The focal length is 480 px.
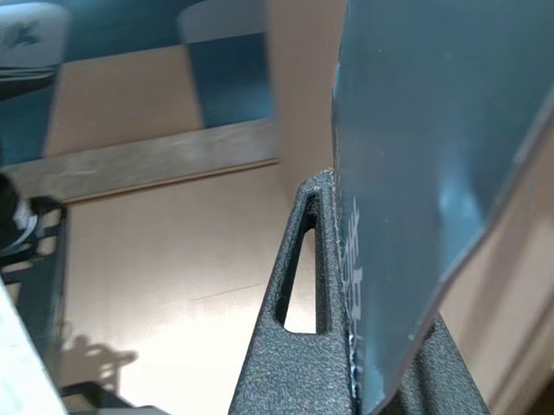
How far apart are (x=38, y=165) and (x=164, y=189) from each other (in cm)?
45.0

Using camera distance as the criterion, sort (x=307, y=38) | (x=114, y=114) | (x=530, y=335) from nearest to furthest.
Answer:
(x=530, y=335) → (x=307, y=38) → (x=114, y=114)

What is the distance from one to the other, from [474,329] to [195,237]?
3.037ft

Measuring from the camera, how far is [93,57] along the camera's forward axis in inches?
84.22

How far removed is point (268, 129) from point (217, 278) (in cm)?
62.4

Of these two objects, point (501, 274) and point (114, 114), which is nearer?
point (501, 274)

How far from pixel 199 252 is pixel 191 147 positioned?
0.45 m

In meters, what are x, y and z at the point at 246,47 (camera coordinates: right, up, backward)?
(-0.133, 0.688, -2.098)

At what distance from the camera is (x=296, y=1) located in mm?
889

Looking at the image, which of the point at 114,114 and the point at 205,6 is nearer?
the point at 114,114

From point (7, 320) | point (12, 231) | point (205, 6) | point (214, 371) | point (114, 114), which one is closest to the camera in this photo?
point (7, 320)

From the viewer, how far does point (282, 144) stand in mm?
1314

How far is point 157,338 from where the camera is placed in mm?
1138

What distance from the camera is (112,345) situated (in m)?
1.14

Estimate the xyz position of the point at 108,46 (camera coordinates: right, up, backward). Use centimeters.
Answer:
(-76.3, 72.6, -221.1)

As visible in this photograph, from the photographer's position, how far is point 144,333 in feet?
3.77

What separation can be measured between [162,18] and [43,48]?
56.5cm

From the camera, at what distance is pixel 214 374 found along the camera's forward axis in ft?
3.46

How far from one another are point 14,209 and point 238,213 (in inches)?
34.01

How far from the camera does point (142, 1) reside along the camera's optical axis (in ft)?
8.37

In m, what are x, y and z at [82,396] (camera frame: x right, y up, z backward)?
(-0.315, -0.308, -0.784)

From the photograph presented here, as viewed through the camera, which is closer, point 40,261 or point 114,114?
point 40,261

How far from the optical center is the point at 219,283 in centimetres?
122.6
